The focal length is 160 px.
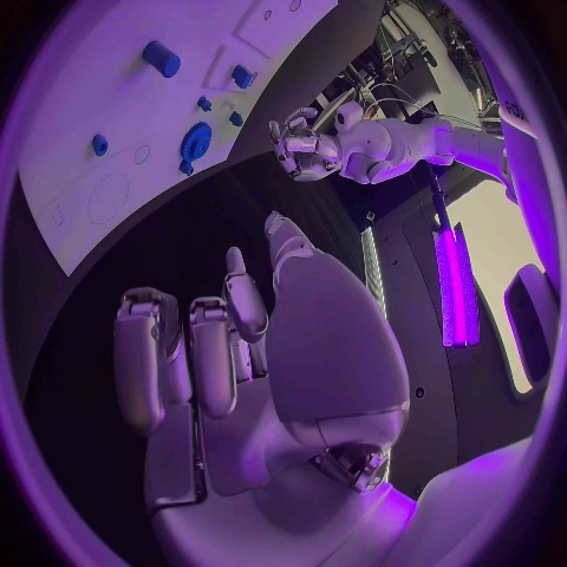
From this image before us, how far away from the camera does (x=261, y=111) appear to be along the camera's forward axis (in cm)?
30.3

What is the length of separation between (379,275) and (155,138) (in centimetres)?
213.4

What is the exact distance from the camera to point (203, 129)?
0.189 metres

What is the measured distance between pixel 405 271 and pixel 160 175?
204.3cm

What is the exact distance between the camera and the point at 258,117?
0.316 metres

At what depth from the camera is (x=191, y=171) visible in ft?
0.773

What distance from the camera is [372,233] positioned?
229.0 centimetres

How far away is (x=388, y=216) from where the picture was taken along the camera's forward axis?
7.242 feet

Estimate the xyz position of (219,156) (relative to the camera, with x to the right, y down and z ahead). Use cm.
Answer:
(-14.3, -24.0, 31.6)

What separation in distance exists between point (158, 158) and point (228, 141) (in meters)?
0.188

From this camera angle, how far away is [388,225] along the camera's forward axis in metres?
2.107

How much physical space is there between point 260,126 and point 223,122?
0.186m

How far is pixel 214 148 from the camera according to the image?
0.902 ft

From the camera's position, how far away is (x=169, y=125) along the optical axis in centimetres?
13.8

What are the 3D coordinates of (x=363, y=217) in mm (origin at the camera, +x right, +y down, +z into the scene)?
(1368, -857, 2317)

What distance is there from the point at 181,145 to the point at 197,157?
35 millimetres

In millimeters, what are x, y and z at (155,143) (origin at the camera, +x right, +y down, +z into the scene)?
(-161, -145, 138)

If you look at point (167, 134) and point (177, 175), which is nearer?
point (167, 134)

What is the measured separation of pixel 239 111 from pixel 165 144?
163 millimetres
